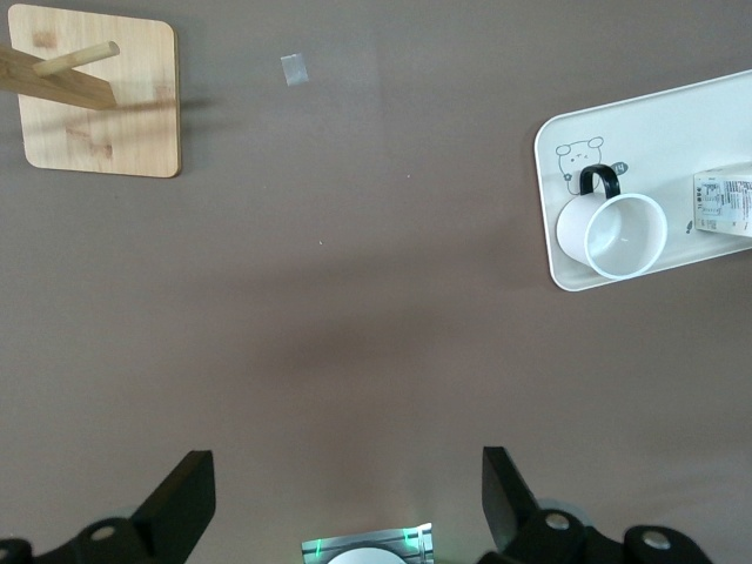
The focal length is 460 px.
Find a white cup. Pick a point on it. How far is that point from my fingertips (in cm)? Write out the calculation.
Where the fingertips would meet: at (351, 459), depth ≈ 16.4 cm
White cup: at (615, 234), depth ≈ 58.2 cm
Forward = object depth − fingertip depth = 58.2 − 16.4 = 41.8 cm
Right of the fingertips ≈ 31.3 cm
Down from the fingertips ≈ -13.0 cm
Distance = √(forward² + right² + down²) = √(41.8² + 31.3² + (-13.0)²) = 53.8 cm
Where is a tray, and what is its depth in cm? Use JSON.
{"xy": [659, 138], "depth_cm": 55.2}
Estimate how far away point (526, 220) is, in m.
0.567
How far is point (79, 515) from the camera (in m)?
0.627
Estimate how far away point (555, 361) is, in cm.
62.0
